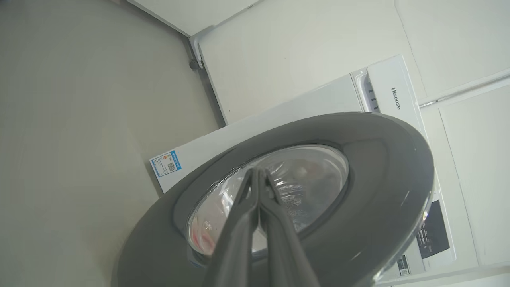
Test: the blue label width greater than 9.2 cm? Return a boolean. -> false
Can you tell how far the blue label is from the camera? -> About 63.8 cm from the camera.
